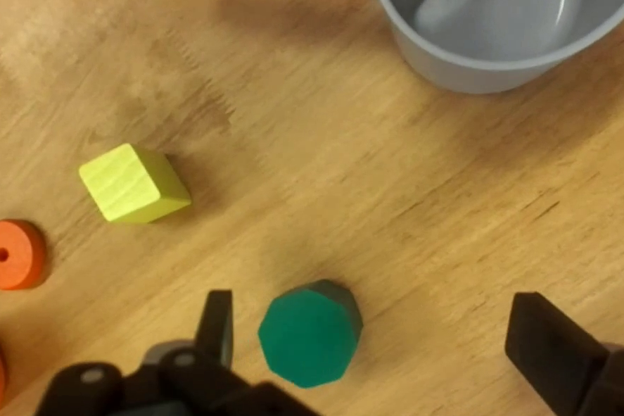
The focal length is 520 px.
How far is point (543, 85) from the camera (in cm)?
21.0
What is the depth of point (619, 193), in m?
0.20
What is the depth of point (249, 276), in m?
0.24
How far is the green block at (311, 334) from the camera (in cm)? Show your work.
Real size ≈ 3.8 cm
Opposite edges: (298, 287), (326, 383)
Apparent size = sqrt((326 - 298)^2 + (383 - 287)^2) = 100 px
Distance = focal length * real size / apparent size = 520 * 3.8 / 100 = 19.8 cm
